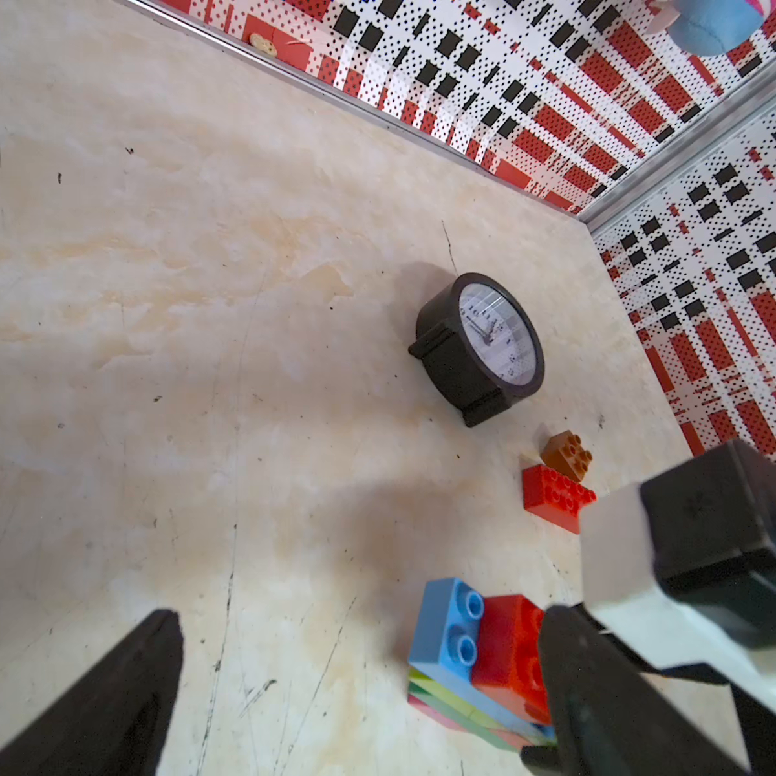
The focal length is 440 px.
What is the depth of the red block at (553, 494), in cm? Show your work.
Physical size ~ 3.5 cm
Endpoints: (542, 518), (563, 476)
Size in the image = sqrt((563 - 542)**2 + (518 - 476)**2) = 47 px
Distance from the camera = focal length * physical size / size in the image = 440 * 3.5 / 47 = 32.8 cm
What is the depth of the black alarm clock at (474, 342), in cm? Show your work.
Physical size ~ 9.5 cm
Endpoints: (438, 294), (519, 400)
Size in the image = sqrt((519 - 438)**2 + (400 - 294)**2) = 133 px
Distance from the camera = focal length * physical size / size in the image = 440 * 9.5 / 133 = 31.4 cm
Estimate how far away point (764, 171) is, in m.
0.58
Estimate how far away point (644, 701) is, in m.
0.07
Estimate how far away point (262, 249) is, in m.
0.29
